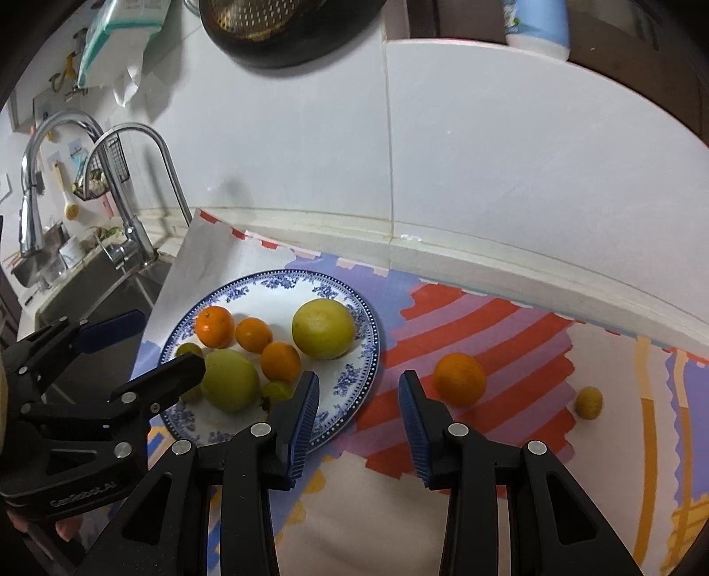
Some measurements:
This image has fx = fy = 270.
For the small orange at pixel x=279, y=359 to end up where the large yellow-green fruit at pixel x=323, y=327 is, the camera-frame move is 0.034 m to the right, 0.024 m up and 0.004 m forward.
Measured along the camera's axes, the move that sends the large yellow-green fruit at pixel x=323, y=327 to where the blue-and-white plate at pixel x=271, y=297 is comes to 0.068 m to the left, 0.025 m up and 0.084 m forward.
